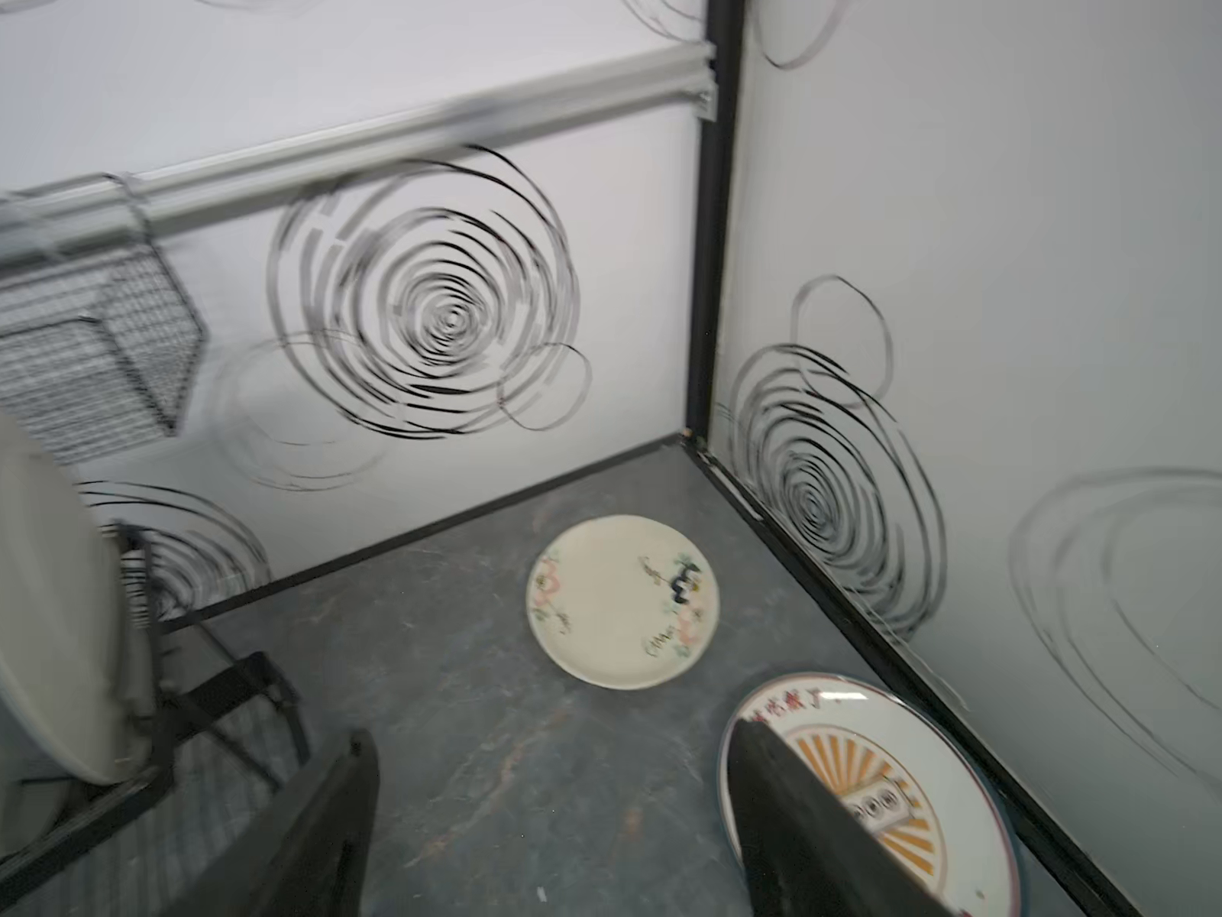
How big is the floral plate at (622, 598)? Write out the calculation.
Actual size ≈ 19.3 cm
Edge pixels: (557, 536), (689, 668)
Apparent size = √((689 - 557)² + (668 - 536)²) = 187 px
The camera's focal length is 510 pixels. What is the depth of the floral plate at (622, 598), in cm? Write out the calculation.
Distance from the camera = focal length × actual size / apparent size = 510 × 19.3 / 187 = 52.6 cm
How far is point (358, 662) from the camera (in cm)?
54.0
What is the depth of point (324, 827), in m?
0.074
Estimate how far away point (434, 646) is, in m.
0.541
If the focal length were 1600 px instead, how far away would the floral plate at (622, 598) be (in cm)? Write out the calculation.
Distance from the camera = focal length × actual size / apparent size = 1600 × 19.3 / 187 = 165.1 cm
